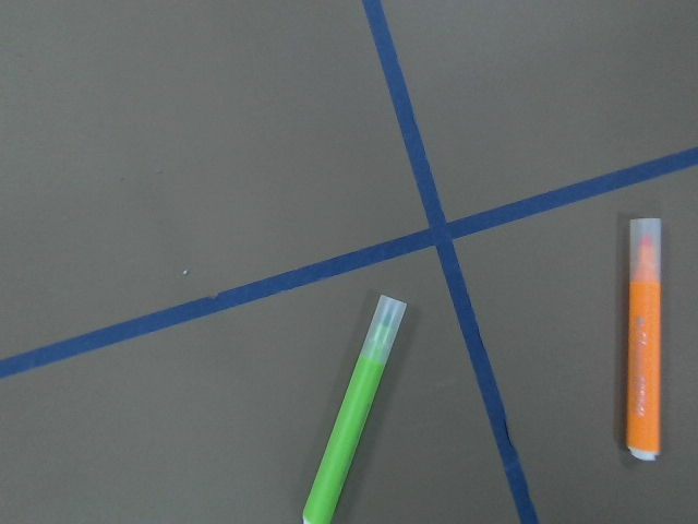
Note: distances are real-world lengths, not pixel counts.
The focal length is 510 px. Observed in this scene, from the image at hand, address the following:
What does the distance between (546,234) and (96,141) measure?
264 mm

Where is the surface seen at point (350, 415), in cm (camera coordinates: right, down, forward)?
(0.1, 8.4, 28.2)

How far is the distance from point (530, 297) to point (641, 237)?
0.231ft

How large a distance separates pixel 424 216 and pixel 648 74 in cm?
15.5

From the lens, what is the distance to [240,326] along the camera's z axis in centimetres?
28.9

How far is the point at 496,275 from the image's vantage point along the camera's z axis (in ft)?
0.957

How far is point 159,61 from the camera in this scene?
11.42 inches

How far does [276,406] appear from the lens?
0.289m

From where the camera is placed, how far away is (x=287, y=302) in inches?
11.42

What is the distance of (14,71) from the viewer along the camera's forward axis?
28.9 centimetres

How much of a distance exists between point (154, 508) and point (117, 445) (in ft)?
0.135

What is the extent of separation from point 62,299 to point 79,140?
91mm

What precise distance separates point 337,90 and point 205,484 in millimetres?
238

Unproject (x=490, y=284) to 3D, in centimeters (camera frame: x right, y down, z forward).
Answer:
(8.1, 1.2, 29.2)

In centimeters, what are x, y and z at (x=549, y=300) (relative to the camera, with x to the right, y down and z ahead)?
(11.5, 2.1, 29.2)

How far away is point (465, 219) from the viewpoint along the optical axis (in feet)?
0.957

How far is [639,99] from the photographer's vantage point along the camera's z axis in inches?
11.57

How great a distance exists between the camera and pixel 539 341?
0.957 ft
